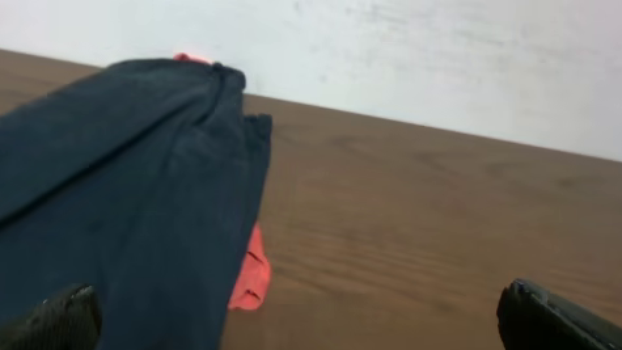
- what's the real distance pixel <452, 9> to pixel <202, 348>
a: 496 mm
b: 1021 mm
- a
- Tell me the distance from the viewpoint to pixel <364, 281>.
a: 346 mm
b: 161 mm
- a
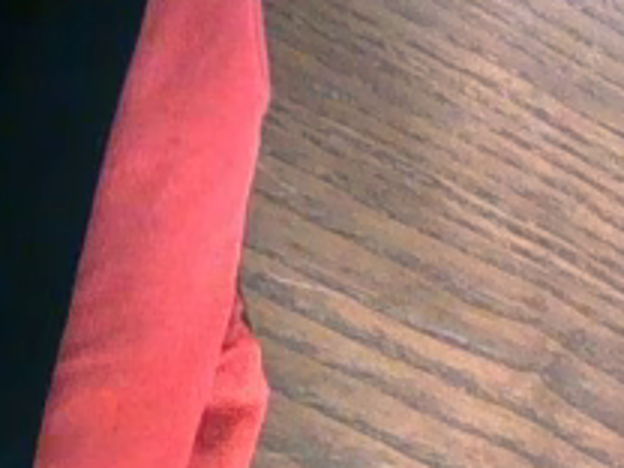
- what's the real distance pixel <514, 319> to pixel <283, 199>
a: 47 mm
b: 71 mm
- b
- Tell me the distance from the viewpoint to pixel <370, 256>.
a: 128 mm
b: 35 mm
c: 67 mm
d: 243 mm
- d
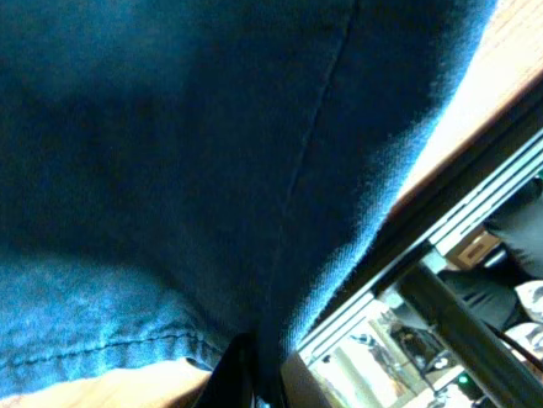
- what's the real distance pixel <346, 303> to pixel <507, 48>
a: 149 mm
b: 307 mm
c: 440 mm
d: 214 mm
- a
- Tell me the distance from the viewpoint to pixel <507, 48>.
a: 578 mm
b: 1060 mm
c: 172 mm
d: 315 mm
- c
